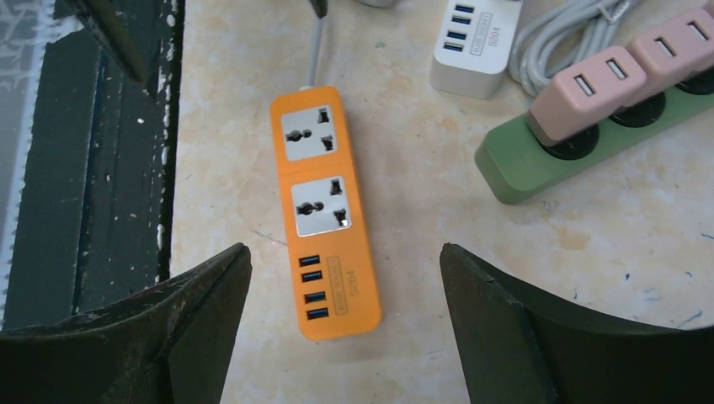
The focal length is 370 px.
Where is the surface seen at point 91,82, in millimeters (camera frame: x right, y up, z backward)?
(-222, 101, -300)

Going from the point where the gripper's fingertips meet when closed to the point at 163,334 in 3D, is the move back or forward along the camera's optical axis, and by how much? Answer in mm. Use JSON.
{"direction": "back", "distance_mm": 67}

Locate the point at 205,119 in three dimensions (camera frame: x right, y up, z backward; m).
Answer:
(-0.120, 0.067, -0.286)

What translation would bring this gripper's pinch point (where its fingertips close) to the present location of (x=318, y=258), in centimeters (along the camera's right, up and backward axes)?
(-1.9, -1.2, -7.0)

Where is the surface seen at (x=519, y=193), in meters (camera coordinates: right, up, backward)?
(0.099, 0.007, -0.220)

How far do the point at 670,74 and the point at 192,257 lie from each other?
0.994 ft

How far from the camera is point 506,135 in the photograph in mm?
225

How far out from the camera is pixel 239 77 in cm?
29.2

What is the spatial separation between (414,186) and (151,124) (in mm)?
214

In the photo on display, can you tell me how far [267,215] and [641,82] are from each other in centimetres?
23.0

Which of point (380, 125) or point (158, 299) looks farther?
point (380, 125)

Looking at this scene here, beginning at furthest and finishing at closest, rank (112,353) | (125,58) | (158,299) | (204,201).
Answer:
(204,201) → (125,58) → (158,299) → (112,353)

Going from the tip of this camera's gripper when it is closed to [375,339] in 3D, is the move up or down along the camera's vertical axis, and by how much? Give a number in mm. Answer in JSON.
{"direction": "down", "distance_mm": 66}

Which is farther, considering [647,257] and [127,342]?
[647,257]

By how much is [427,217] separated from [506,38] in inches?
5.09

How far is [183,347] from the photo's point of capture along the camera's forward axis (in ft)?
0.300

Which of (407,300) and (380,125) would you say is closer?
(407,300)

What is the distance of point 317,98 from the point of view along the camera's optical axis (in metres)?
0.240

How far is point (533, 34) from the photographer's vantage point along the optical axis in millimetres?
247

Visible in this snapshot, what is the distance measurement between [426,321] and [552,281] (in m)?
0.084

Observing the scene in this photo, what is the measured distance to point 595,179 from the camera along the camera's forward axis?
9.49 inches

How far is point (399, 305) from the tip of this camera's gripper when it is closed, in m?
0.104

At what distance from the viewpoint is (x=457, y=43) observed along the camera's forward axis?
0.242m

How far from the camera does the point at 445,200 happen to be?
0.818 feet

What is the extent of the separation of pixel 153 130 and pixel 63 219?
0.308ft

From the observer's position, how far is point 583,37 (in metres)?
0.245

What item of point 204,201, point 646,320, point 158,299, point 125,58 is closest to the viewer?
point 158,299
